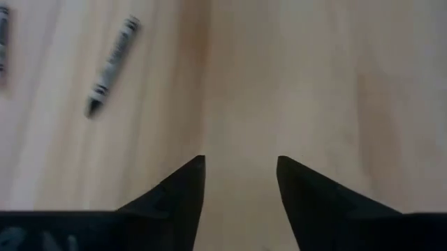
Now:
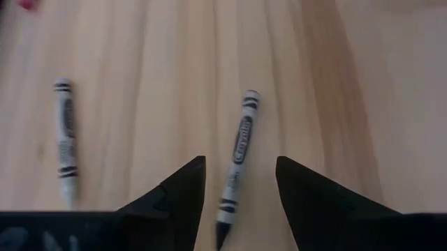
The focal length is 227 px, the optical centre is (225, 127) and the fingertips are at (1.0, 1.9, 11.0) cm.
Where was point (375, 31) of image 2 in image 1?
out of view
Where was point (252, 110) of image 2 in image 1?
[130, 30]
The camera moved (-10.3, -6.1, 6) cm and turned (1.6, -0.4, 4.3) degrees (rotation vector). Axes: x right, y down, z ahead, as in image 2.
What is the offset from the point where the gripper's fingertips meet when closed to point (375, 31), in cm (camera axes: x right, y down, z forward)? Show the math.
Same point in image 1: out of view, so can't triangulate
Depth by eye ≈ 14.5 cm
Right of the camera = (x - centre x) × depth / focal length = (375 - 225) × 14.5 / 227 = 9.6 cm
Down from the camera = (y - centre y) × depth / focal length = (31 - 127) × 14.5 / 227 = -6.1 cm
Offset = (right, down, depth) - fingertips = (9.6, -6.1, 14.5) - (1.0, 1.9, 11.0) = (8.6, -8.0, 3.5) cm
If I closed now, would that point be between the fingertips? no
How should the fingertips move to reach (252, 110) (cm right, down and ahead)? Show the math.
Same point in image 1: (130, 30)
Lens distortion: small
With the camera's turn undone = (130, 30) rotated by (-1.6, 0.4, -4.3) degrees = (126, 45)
Shift in x = 126 - 252 = -126 px
Pixels from centre = 126 - 225 = -99 px
Depth = (focal length × move right - pixels from centre × move ahead) / shift = (227 × (-10.3) - (-99) × 6) / (-126) = (-2338.1 - (-594)) / (-126) = -1744.1 / (-126) = 13.8 cm
Right of the camera = (x - centre x) × depth / focal length = (252 - 225) × 13.8 / 227 = 1.6 cm
Down from the camera = (y - centre y) × depth / focal length = (110 - 127) × 13.8 / 227 = -1.0 cm
Offset = (right, down, depth) - fingertips = (1.6, -1.0, 13.8) - (1.0, 1.9, 11.0) = (0.6, -2.9, 2.8) cm
If I closed now, would that point be between the fingertips? no
